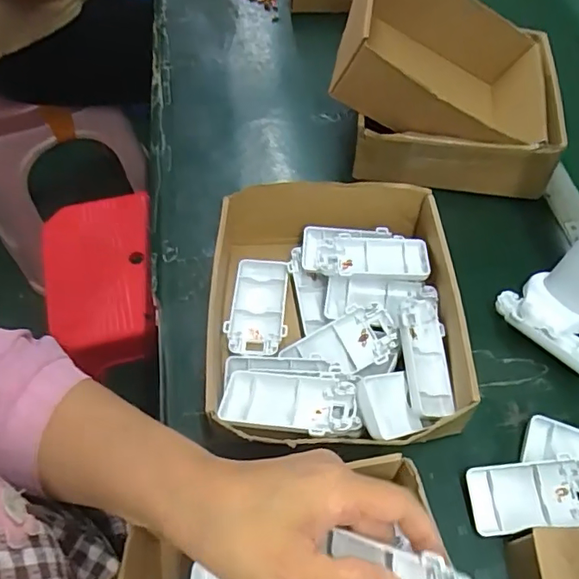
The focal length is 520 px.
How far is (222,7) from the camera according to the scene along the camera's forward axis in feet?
2.360

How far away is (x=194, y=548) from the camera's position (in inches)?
10.16

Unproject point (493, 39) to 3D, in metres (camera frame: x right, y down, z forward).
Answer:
(0.233, -0.286, 0.583)

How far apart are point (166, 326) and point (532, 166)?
0.376m

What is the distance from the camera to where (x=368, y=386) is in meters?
0.368

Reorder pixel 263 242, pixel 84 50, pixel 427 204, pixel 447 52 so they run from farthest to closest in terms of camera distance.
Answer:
pixel 84 50 → pixel 447 52 → pixel 263 242 → pixel 427 204

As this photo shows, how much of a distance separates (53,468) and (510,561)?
0.989 ft

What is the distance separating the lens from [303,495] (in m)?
0.256

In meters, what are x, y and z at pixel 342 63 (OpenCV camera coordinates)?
(0.050, -0.207, 0.474)

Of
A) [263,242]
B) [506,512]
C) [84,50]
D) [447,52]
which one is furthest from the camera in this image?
[84,50]

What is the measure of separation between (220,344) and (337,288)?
4.40 inches

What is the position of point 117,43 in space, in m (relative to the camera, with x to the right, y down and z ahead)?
(-0.413, -0.598, 1.282)

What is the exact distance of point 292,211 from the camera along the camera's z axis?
1.586 ft

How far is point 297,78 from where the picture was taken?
66.1 centimetres

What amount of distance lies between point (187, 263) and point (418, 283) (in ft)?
0.704

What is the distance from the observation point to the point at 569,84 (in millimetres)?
1085

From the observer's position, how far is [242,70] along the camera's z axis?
0.663 metres

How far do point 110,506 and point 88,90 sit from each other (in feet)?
4.461

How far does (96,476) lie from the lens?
29.8cm

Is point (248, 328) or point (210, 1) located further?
point (210, 1)

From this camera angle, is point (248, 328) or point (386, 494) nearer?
point (386, 494)

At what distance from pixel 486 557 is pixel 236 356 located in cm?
23.1
